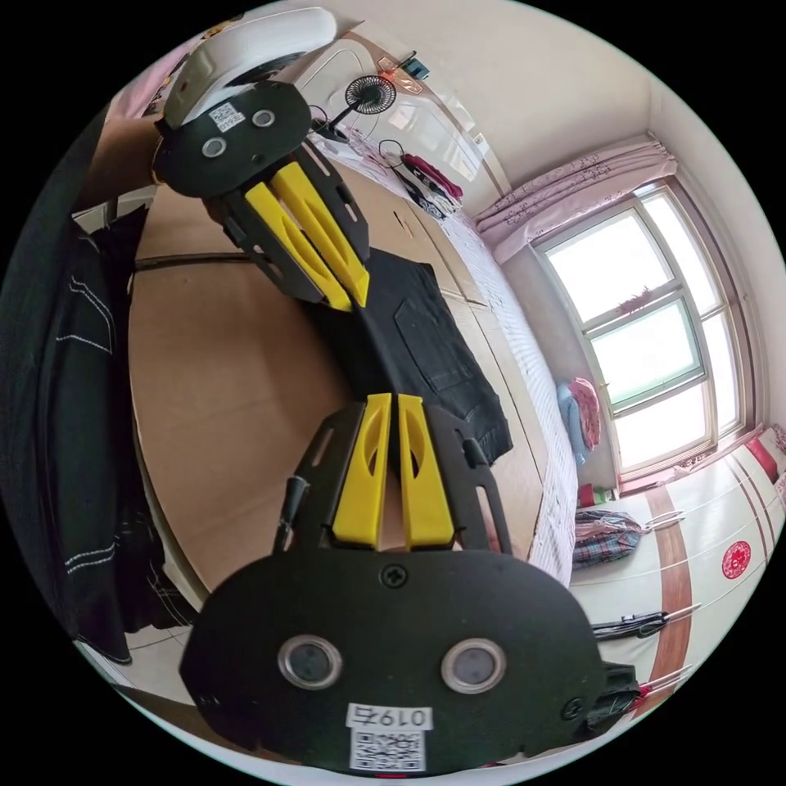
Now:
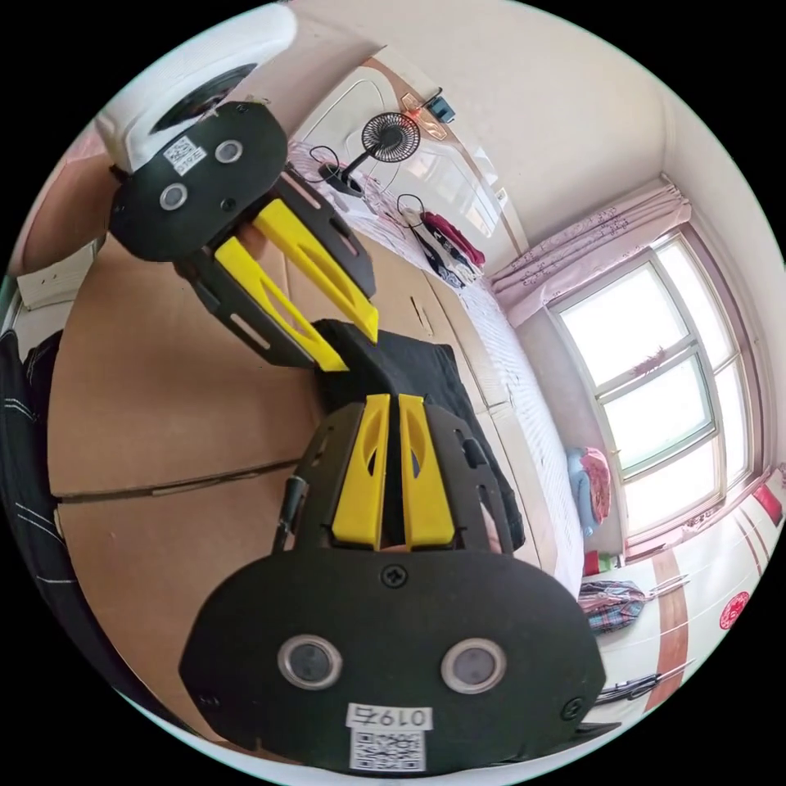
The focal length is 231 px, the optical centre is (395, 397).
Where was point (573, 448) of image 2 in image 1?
[562, 378]
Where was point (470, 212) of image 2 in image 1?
[453, 160]
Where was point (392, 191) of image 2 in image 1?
[373, 139]
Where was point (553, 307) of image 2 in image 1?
[537, 246]
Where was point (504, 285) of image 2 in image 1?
[488, 224]
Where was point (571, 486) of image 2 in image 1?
[561, 412]
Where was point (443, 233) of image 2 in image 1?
[422, 171]
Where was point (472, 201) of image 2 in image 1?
[454, 150]
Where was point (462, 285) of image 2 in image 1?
[442, 216]
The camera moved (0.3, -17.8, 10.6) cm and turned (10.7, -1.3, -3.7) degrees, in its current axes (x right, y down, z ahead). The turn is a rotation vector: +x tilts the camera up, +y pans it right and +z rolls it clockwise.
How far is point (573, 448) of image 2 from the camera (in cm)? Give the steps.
Same point in image 1: (562, 378)
Lens distortion: too large to triangulate
Depth ≈ 170.8 cm
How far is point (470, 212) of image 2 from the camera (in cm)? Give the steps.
Same point in image 1: (453, 160)
Lens distortion: too large to triangulate
Depth ≈ 115.7 cm
